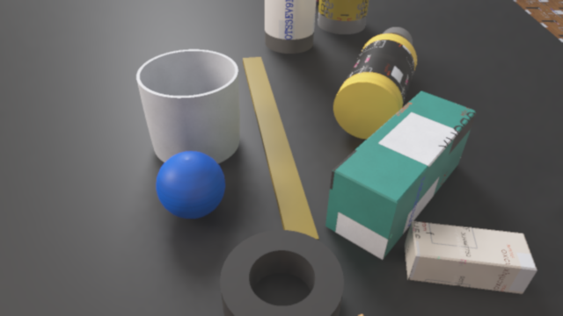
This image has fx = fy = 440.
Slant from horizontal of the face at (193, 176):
37 degrees
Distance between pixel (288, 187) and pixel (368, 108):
8.5 cm
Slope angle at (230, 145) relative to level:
87 degrees
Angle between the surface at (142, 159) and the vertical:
90 degrees
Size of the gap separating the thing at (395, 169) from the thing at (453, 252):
0.4 cm
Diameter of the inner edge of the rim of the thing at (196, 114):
6.2 cm
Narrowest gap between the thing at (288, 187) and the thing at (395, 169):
0.7 cm
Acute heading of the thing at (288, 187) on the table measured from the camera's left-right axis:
80 degrees
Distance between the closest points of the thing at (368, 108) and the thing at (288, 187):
3.9 cm
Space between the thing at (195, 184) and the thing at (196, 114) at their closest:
1.7 cm
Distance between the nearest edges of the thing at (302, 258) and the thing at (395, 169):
2.5 cm
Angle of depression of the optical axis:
39 degrees
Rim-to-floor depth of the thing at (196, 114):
5.1 cm
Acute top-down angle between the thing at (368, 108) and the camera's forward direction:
21 degrees
